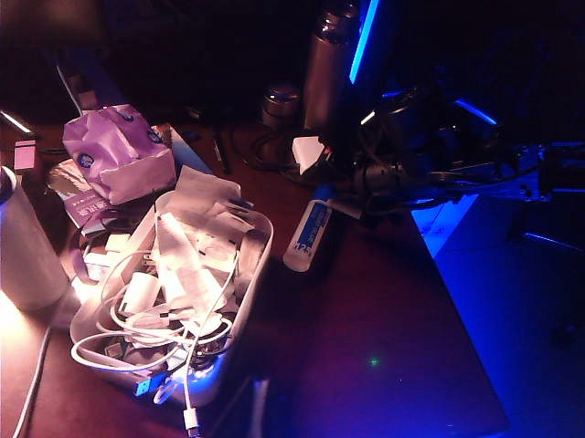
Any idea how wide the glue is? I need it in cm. 3.8 cm.
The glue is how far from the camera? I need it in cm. 59.8 cm.
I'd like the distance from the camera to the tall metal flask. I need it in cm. 66.6 cm.
